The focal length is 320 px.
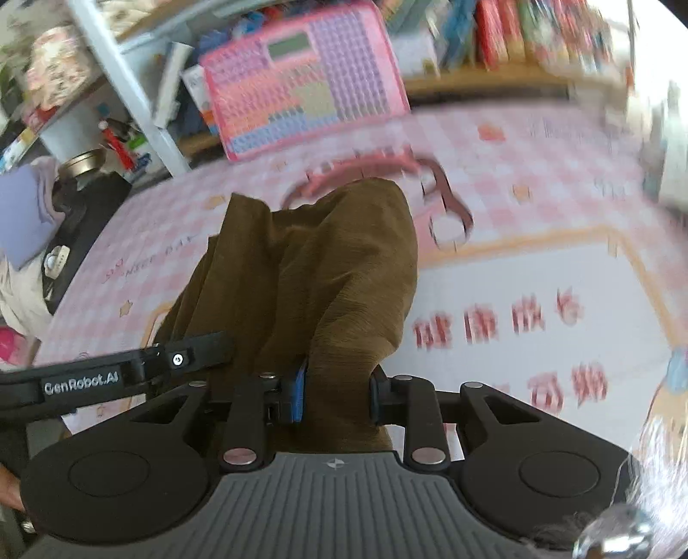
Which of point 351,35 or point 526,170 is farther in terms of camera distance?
point 351,35

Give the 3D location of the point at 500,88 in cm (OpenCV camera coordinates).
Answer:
(29.3, -34.5, 42.4)

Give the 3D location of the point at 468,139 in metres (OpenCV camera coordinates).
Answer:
(0.177, -0.191, 0.362)

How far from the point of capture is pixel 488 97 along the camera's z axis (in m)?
0.433

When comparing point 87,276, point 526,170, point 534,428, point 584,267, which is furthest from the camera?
point 87,276

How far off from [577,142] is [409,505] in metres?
0.468

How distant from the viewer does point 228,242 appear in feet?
0.571

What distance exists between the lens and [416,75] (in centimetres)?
44.4

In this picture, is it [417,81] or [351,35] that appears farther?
[417,81]

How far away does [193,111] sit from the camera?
0.545 meters

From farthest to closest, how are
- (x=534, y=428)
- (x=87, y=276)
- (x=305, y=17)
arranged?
1. (x=87, y=276)
2. (x=305, y=17)
3. (x=534, y=428)

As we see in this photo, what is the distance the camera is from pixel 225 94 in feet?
1.479

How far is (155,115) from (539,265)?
2.113 feet

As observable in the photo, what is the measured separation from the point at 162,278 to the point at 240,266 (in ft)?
0.820

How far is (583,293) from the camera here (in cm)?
19.5

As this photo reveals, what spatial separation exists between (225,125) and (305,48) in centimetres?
18.7

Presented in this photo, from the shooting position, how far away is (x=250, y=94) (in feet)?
1.473

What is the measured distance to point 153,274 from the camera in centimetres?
37.9

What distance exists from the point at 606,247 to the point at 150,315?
47.5 centimetres

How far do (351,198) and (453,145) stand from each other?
0.874ft

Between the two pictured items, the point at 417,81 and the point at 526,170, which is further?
the point at 417,81

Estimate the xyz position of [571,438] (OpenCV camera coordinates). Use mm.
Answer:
(55, 35, 52)

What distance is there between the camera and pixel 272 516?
0.041 meters
